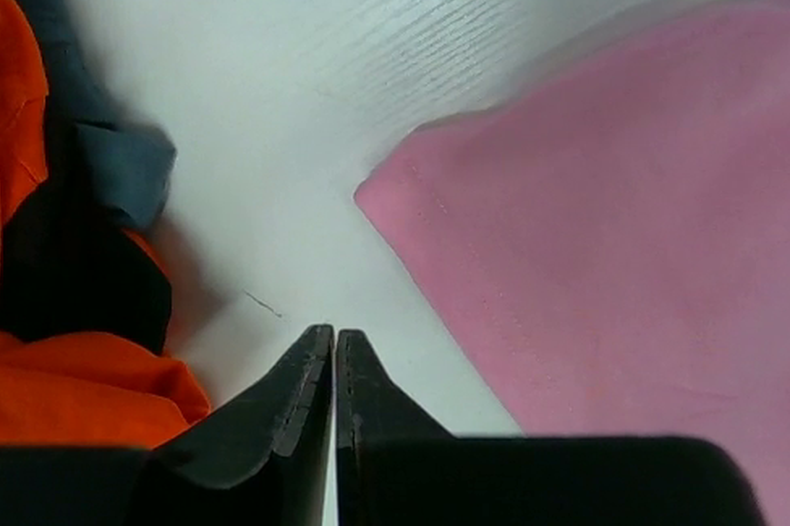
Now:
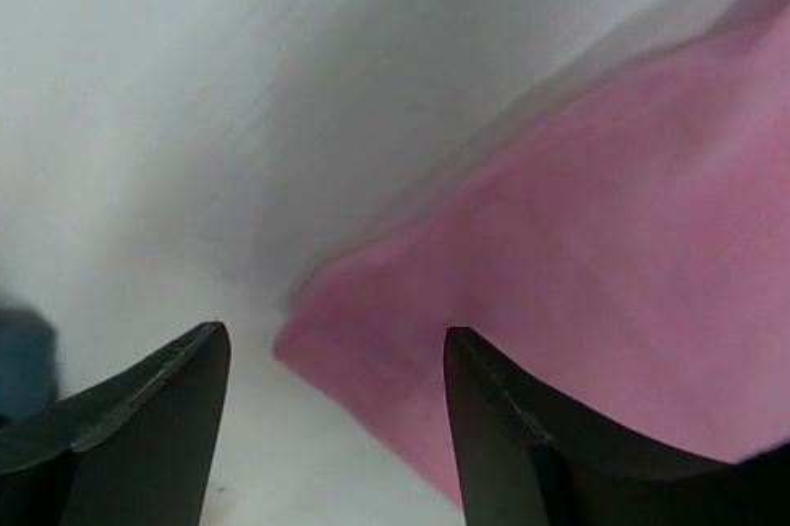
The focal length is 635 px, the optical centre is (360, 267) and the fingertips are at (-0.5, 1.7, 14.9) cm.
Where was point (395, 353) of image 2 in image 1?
[456, 221]
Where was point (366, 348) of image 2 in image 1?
[432, 212]
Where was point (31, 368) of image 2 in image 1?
[151, 176]
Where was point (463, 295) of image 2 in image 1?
[522, 180]
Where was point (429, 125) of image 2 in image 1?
[526, 25]
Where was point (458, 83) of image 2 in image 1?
out of view
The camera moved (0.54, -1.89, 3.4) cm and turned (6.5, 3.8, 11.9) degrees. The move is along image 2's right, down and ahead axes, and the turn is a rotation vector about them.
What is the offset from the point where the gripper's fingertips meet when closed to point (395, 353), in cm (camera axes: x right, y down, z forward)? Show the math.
Match in image 1: (456, 221)
Lens distortion: small
Corrected for the turn = (456, 221) rotated by (-6.5, -3.8, -11.9) degrees = (409, 278)
Disparity in y = 278 − 353 = -75 px
Pixels from centre = 278 − 267 = 11 px
Depth = (focal length × move down − pixels from centre × move ahead) ÷ disparity = (635 × (-1.89) − 11 × 3.4) ÷ (-75) = (-1200.15 − 37.4) ÷ (-75) = -1237.55 ÷ (-75) = 16.5 cm
Right of the camera = (x − centre x) × depth ÷ focal length = (395 − 360) × 16.5 ÷ 635 = 0.9 cm
Down from the camera = (y − centre y) × depth ÷ focal length = (353 − 267) × 16.5 ÷ 635 = 2.2 cm
From the fingertips = (right, down, depth) − fingertips = (0.9, 2.2, 16.5) − (-0.5, 1.7, 14.9) = (1.4, 0.5, 1.6) cm
Between the fingers? maybe
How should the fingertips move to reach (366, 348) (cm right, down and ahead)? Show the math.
Match in image 1: (432, 212)
Lens distortion: small
Corrected for the turn = (432, 212) rotated by (-6.5, -3.8, -11.9) degrees = (384, 275)
Disparity in y = 275 − 348 = -73 px
Pixels from centre = 275 − 267 = 8 px
Depth = (focal length × move down − pixels from centre × move ahead) ÷ disparity = (635 × (-1.89) − 8 × 3.4) ÷ (-73) = (-1200.15 − 27.2) ÷ (-73) = -1227.35 ÷ (-73) = 16.8 cm
Right of the camera = (x − centre x) × depth ÷ focal length = (366 − 360) × 16.8 ÷ 635 = 0.2 cm
Down from the camera = (y − centre y) × depth ÷ focal length = (348 − 267) × 16.8 ÷ 635 = 2.1 cm
From the fingertips = (right, down, depth) − fingertips = (0.2, 2.1, 16.8) − (-0.5, 1.7, 14.9) = (0.7, 0.4, 1.9) cm
Between the fingers? maybe
